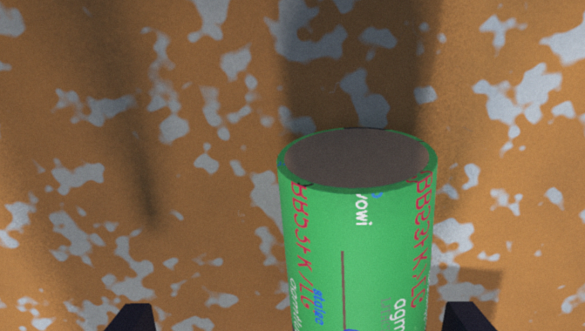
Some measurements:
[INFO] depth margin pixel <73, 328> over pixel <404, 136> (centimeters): 3.6
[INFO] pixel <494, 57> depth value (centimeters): 10.2
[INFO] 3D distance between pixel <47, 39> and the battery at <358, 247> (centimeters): 8.1
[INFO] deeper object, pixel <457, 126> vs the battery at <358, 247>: pixel <457, 126>
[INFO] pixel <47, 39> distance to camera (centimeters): 10.0
